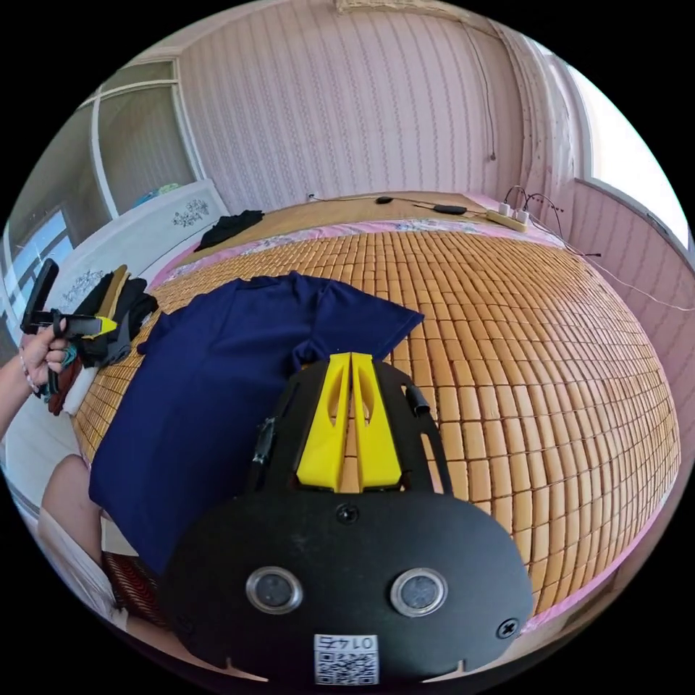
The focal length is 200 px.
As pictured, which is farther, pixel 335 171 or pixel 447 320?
pixel 335 171

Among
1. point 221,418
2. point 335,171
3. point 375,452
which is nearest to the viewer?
point 375,452

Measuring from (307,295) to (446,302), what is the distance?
265 mm

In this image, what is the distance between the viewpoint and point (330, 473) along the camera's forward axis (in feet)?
0.195

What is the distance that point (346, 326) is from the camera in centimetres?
31.1

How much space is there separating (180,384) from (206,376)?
0.226ft

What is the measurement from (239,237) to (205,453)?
1261 mm

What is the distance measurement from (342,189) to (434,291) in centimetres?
161.3

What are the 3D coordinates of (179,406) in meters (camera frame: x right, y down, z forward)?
(-0.288, 0.087, 0.265)

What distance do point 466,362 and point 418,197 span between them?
133.2cm

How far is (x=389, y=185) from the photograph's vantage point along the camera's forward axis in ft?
4.234

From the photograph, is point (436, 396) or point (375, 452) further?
point (436, 396)

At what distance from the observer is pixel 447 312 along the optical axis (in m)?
0.312

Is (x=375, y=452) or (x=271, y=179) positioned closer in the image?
(x=375, y=452)

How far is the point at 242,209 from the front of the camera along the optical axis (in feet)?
4.908

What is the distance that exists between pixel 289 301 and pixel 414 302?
0.242 metres

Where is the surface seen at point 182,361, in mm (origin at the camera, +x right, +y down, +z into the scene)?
(-347, 14, 337)

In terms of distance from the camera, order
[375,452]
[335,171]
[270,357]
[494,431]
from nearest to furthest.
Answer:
1. [375,452]
2. [494,431]
3. [270,357]
4. [335,171]

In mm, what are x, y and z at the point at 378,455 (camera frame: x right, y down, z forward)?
(10, 35, 64)

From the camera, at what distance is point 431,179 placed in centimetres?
118.5

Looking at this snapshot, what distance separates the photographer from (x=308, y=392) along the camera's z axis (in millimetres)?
89

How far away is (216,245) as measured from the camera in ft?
3.524

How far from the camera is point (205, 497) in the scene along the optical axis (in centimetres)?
16.9
